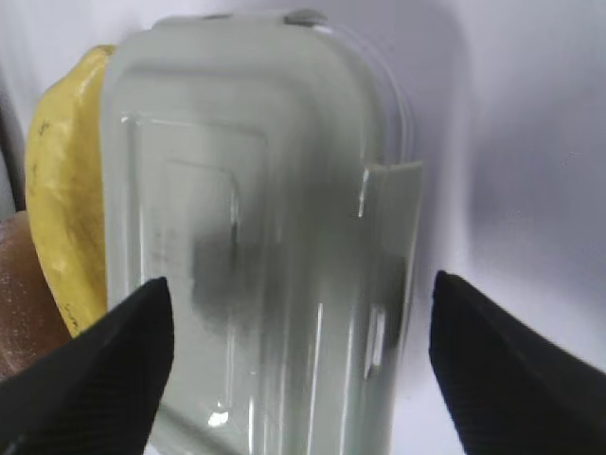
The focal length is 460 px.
How far must I push the gripper forward so the fingertips line up with the banana? In mm, please.
104 millimeters

How far must I push the gripper forward so the fingertips line up with the bread? In mm, please.
101 millimeters

The gripper must shift which way to line up with the lunch box lid, left or right?
left

What side-to-side motion aligns the claw with the bread? In mm, please.
left by 138 millimeters

How far laterally do the gripper fingers have to travel to be aligned with the banana? In mm, please.
left by 110 millimeters

up or down, tool frame, gripper line to the lunch box lid, how far
In mm, please.
up by 21 millimeters

